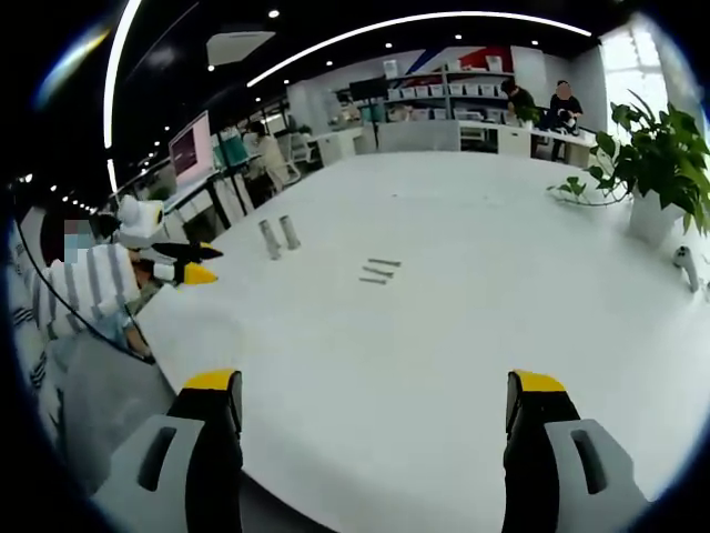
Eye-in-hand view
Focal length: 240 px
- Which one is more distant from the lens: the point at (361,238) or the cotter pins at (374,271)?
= point at (361,238)
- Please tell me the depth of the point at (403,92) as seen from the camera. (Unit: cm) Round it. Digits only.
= 402
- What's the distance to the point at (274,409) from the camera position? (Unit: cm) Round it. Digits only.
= 19
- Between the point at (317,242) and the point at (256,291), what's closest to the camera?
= point at (256,291)
